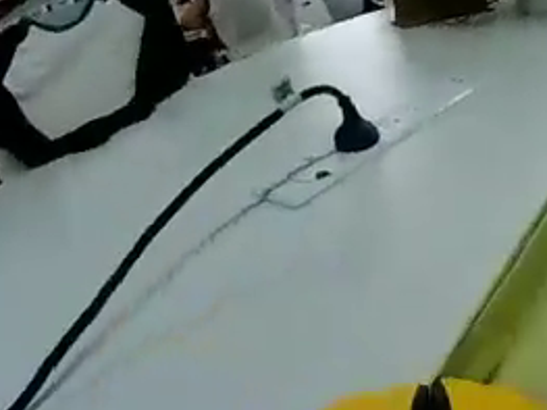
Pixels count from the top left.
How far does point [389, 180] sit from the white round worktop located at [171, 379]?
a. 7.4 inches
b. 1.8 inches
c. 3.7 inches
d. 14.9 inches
a
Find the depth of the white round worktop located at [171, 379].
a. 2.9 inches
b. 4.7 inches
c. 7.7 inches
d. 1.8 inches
c
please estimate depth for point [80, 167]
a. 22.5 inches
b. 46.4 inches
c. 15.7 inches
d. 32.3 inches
a
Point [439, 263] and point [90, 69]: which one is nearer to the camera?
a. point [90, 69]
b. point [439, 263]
b
